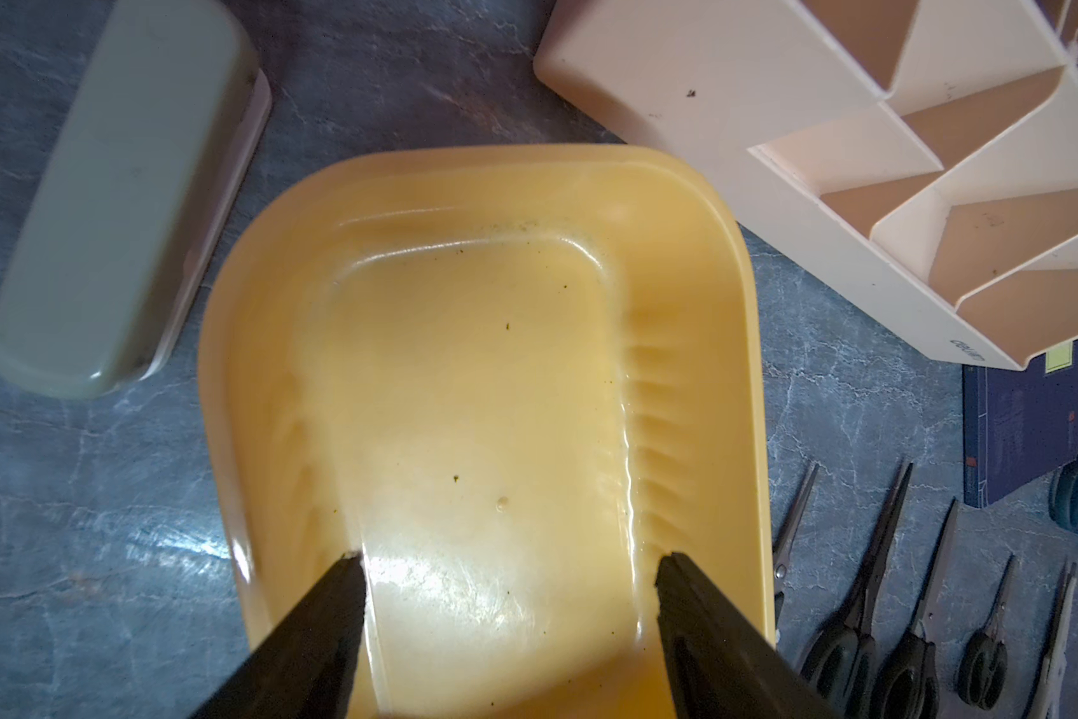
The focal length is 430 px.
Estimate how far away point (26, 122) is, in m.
0.13
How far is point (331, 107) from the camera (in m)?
0.16
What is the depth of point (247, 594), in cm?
9.9
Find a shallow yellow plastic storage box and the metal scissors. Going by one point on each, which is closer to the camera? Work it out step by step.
Shallow yellow plastic storage box: at (479, 364), depth ≈ 18.2 cm
Metal scissors: at (907, 685), depth ≈ 30.1 cm
Compare the depths: 18.2 < 30.1
Answer: shallow yellow plastic storage box
